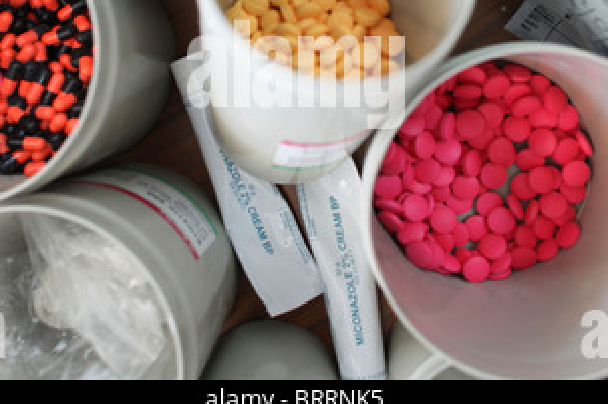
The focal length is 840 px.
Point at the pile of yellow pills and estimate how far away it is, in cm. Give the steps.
Position in the image: (321, 25)
Endpoints: (234, 3), (403, 47)
Size in the image = √((403 - 234)² + (47 - 3)²) = 175 px
Real size ≈ 6.6 cm
Depth = focal length · real size / size in the image = 840 · 6.6 / 175 = 31.7 cm
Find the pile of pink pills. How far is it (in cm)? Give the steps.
Position in the image: (486, 175)
Endpoints: (409, 260), (562, 91)
Size in the image = √((562 - 409)² + (260 - 91)²) = 228 px
Real size ≈ 9.6 cm
Depth = focal length · real size / size in the image = 840 · 9.6 / 228 = 35.4 cm
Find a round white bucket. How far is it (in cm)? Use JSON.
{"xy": [592, 274], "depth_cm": 32.6}
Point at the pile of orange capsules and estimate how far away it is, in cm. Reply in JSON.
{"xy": [11, 59], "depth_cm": 35.4}
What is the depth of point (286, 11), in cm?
32.1
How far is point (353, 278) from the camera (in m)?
0.356
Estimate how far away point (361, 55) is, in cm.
29.9
